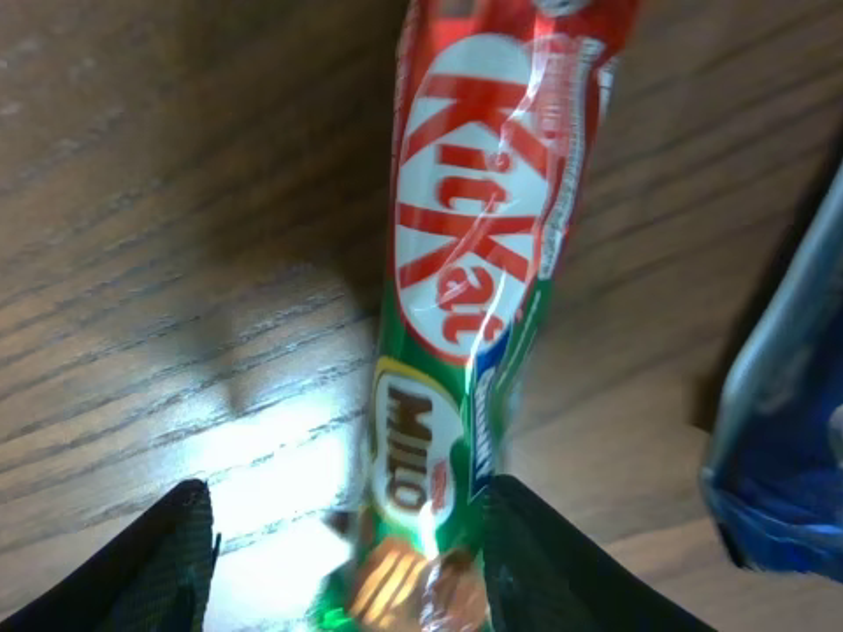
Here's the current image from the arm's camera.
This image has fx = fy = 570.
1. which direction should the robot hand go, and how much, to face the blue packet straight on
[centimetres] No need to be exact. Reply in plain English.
Along its own axes, the gripper should go toward the blue packet by 8 centimeters right and 1 centimeter up.
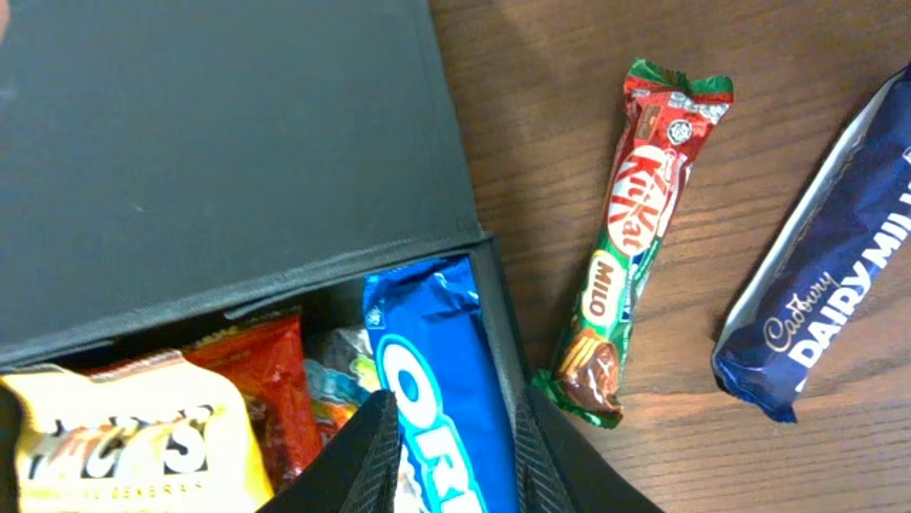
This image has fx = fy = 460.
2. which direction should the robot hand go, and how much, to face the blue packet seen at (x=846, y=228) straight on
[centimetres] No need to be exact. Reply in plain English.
Along its own axes, the gripper should go toward the blue packet seen at (x=846, y=228) by 14 centimeters right and 1 centimeter up.
